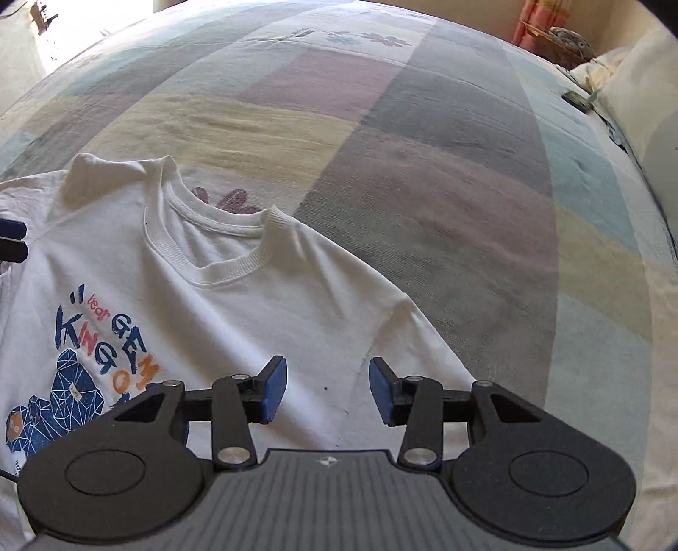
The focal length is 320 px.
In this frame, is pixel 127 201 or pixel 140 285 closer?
pixel 140 285

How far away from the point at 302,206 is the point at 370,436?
0.600ft

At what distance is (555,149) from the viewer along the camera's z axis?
0.345 m

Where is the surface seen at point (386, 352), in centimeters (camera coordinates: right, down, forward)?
(3.7, 3.9, 19.7)

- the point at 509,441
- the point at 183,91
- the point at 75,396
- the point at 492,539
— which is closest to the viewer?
the point at 492,539

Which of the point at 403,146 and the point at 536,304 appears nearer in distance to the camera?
the point at 536,304

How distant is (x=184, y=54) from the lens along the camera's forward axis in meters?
0.452

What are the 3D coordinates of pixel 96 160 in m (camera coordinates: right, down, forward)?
(-0.272, -0.154, 0.272)

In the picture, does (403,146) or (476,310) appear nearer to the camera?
(476,310)

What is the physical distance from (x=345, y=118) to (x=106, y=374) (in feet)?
1.138

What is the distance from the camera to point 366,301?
0.212m

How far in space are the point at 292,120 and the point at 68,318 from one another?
305 millimetres

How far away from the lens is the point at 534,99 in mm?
444

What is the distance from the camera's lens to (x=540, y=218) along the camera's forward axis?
0.883 ft

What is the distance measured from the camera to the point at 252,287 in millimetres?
220

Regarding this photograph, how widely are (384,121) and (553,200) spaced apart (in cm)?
21.8

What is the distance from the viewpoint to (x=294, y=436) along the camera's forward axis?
169 mm

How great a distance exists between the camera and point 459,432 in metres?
0.157

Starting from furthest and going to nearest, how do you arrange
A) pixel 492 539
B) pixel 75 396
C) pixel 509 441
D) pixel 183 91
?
pixel 183 91, pixel 75 396, pixel 509 441, pixel 492 539

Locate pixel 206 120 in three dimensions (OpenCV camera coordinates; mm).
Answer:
(-148, -207, 321)

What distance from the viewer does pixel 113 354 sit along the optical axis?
191 mm

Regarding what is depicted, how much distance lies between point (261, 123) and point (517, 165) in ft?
1.002

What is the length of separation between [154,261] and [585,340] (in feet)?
1.235
